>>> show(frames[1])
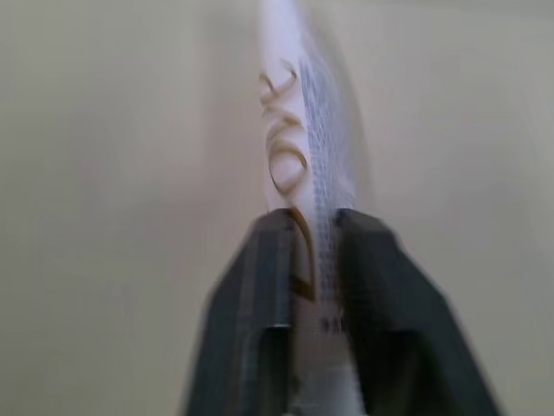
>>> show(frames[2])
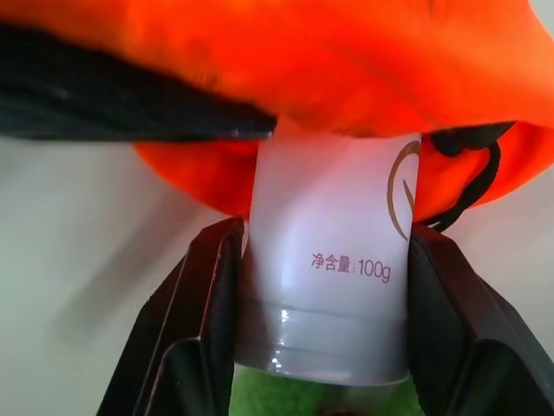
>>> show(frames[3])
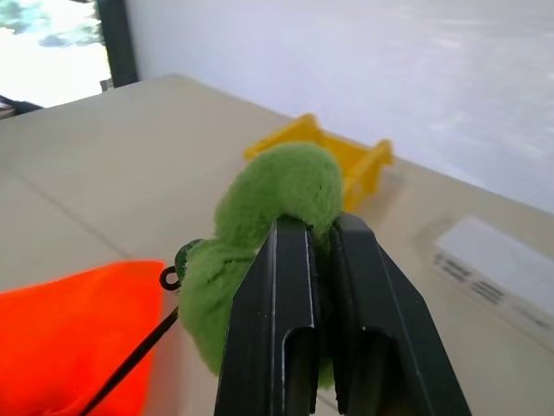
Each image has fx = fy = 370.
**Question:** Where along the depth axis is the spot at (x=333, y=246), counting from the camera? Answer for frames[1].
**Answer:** 83 mm

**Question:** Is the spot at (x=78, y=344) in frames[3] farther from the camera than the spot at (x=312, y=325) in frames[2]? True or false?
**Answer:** true

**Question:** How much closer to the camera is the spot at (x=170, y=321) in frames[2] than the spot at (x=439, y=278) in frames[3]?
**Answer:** 316 mm

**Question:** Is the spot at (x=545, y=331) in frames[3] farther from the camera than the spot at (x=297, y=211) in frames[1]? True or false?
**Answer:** true

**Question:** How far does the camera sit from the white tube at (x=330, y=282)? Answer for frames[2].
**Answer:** 73 mm

